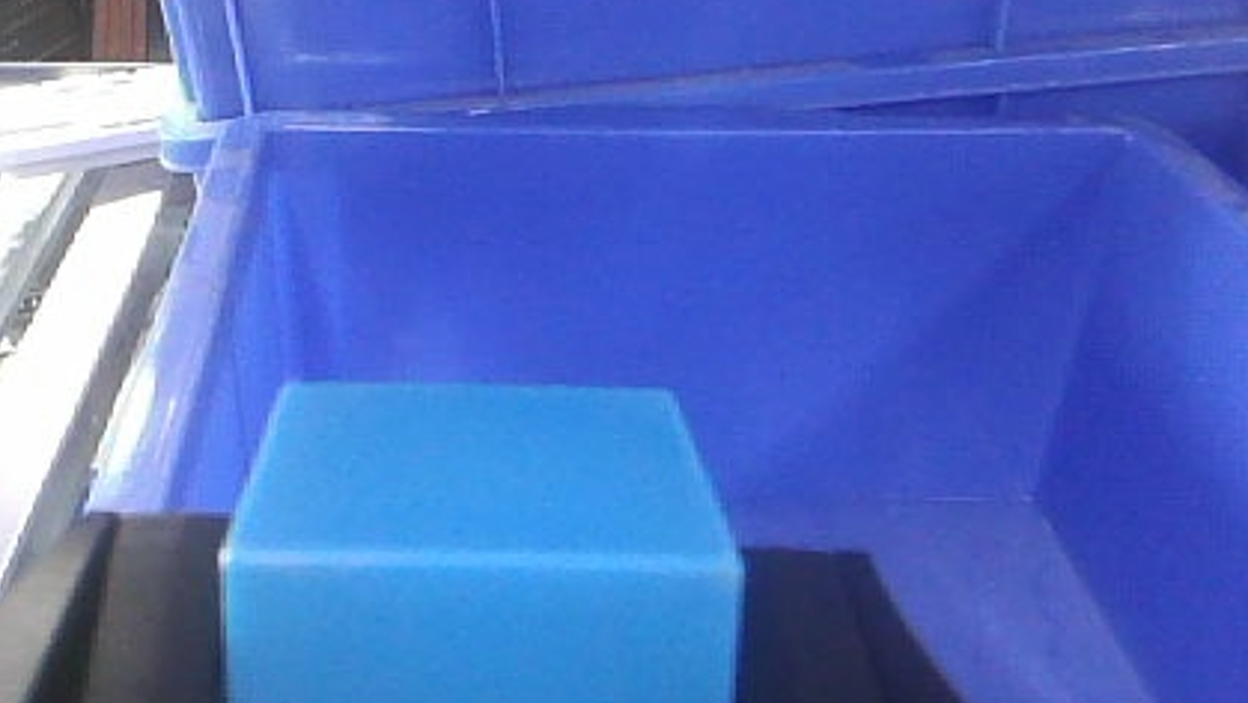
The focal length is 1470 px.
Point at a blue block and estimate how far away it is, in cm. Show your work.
Pixel: (486, 579)
Edges: (229, 684), (732, 690)
Size in pixels = √((732 − 229)² + (690 − 684)²) = 503 px
True size ≈ 3.4 cm
Depth = focal length × true size ÷ size in pixels = 1470 × 3.4 ÷ 503 = 9.9 cm
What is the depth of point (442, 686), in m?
0.101
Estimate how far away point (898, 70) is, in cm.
55.7
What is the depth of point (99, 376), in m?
0.662
